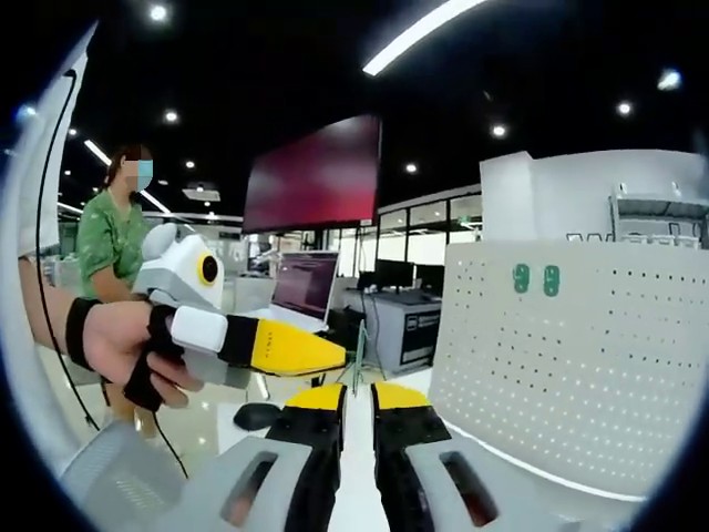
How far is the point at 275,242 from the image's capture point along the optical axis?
4.900m

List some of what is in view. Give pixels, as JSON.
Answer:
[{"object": "pegboard panel", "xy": [576, 355]}]

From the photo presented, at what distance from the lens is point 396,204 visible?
5021 mm

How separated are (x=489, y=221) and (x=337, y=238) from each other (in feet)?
14.037

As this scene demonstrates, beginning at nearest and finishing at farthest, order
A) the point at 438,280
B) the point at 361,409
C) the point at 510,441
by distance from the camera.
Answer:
the point at 510,441 < the point at 361,409 < the point at 438,280

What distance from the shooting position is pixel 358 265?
553.3cm

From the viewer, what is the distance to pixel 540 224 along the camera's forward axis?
6.595ft

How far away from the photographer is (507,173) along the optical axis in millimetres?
2174

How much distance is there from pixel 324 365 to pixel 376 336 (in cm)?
246.5

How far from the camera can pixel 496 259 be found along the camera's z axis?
33.9 centimetres

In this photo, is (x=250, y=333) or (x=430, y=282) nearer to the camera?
(x=250, y=333)

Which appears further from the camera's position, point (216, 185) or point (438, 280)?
point (216, 185)

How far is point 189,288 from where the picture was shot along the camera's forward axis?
0.468 ft

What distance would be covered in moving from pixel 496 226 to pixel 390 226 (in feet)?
9.759

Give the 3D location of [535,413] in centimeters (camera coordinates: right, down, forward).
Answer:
(27.5, 21.7, 23.5)

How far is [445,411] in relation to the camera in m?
0.398

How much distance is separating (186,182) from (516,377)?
574.5 cm

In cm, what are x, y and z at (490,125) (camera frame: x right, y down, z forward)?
(169.0, -190.3, 220.3)
